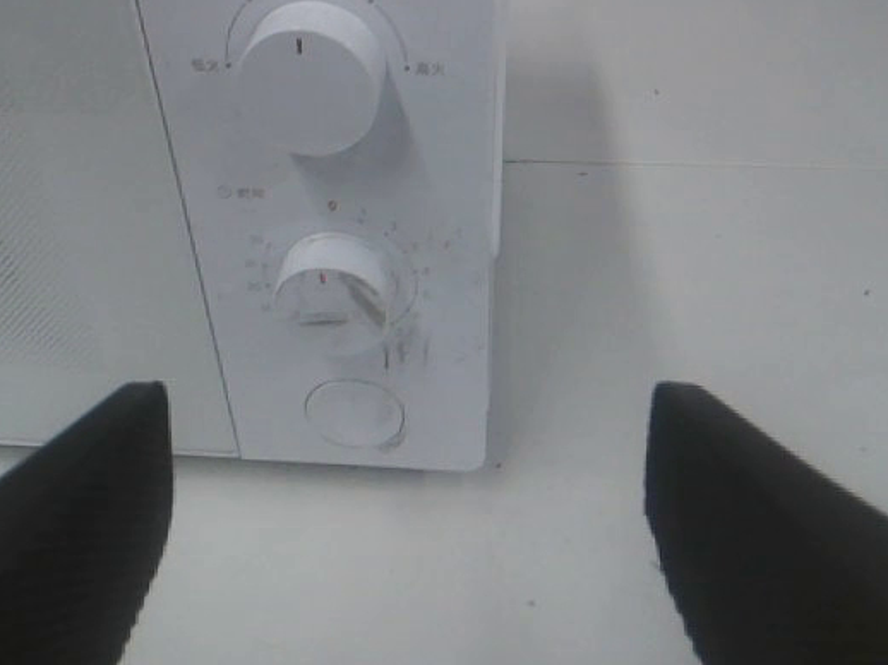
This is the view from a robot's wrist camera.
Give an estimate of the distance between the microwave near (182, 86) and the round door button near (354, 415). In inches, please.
5.4 in.
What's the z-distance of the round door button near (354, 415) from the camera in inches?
12.3 in.
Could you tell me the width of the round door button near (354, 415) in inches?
1.4 in.
